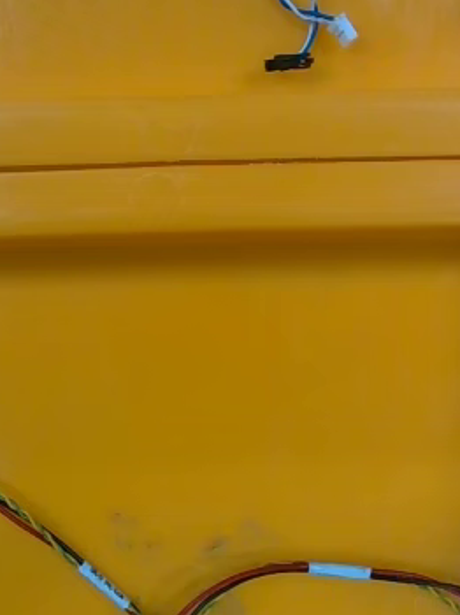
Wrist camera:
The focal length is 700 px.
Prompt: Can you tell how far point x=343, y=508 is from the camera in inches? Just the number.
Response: 9.8

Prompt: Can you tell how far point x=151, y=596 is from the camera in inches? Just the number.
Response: 9.8

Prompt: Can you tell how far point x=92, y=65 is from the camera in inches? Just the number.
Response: 9.0

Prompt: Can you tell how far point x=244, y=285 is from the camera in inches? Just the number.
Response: 9.4

